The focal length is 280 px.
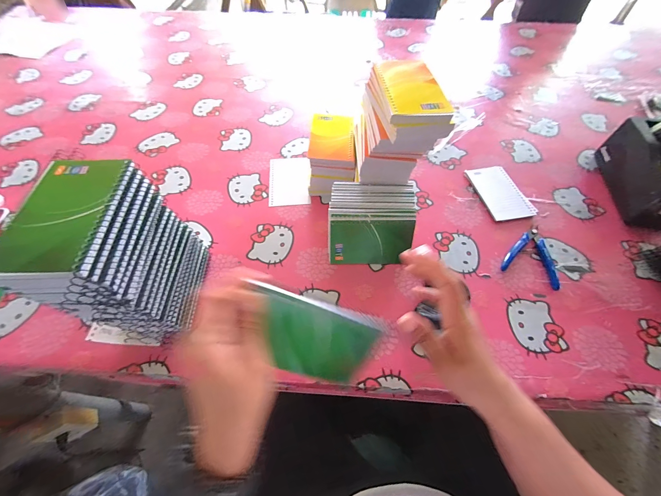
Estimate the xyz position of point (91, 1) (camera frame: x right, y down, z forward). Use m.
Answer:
(-1.101, -1.136, 1.287)

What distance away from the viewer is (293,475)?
1.538 feet

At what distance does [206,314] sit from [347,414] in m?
0.438

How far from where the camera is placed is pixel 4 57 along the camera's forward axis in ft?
2.748

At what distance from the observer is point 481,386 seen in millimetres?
236

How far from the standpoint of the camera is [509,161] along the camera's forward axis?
1.972 feet

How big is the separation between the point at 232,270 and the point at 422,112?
0.359m

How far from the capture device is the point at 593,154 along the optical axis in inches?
23.41

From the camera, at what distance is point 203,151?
609 millimetres

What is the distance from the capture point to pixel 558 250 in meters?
0.481

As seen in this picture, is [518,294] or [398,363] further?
[518,294]

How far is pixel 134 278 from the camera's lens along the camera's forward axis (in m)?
0.286

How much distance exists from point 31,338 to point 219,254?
0.279 metres

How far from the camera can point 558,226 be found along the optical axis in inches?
19.70

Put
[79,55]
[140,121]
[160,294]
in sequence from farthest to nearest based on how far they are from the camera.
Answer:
[79,55] → [140,121] → [160,294]

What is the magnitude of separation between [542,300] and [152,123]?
2.864ft

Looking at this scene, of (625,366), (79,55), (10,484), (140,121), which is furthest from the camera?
(10,484)

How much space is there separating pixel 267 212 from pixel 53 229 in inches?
11.92

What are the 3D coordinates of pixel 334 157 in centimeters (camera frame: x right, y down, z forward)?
(0.6, -15.8, 48.6)

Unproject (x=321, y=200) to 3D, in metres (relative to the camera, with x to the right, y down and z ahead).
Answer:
(-0.018, -0.092, 0.537)

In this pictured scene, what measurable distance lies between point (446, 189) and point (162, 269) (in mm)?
505

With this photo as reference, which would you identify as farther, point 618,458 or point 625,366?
point 618,458
